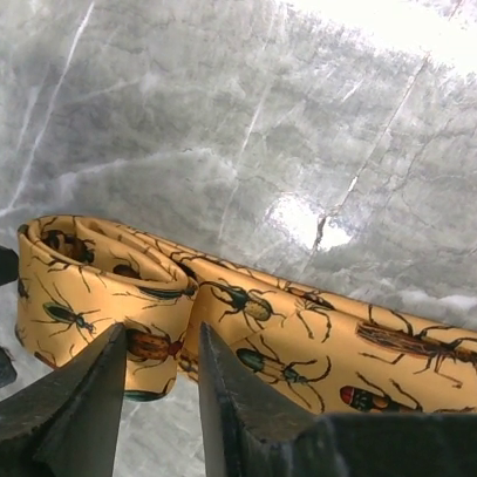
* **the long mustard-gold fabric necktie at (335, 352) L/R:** right
